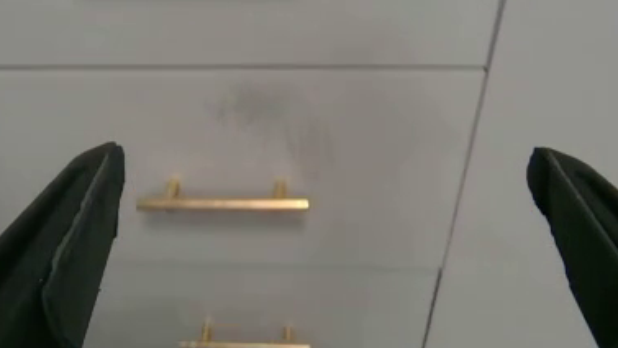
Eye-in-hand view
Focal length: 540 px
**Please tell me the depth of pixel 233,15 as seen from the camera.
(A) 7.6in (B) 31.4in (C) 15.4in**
C

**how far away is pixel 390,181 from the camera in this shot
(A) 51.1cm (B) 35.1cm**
A

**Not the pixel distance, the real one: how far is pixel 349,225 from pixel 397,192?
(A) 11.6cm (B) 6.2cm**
B

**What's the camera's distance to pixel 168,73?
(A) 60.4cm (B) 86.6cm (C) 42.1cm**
C

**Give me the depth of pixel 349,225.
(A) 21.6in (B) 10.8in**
A

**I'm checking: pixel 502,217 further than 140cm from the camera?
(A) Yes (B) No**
B

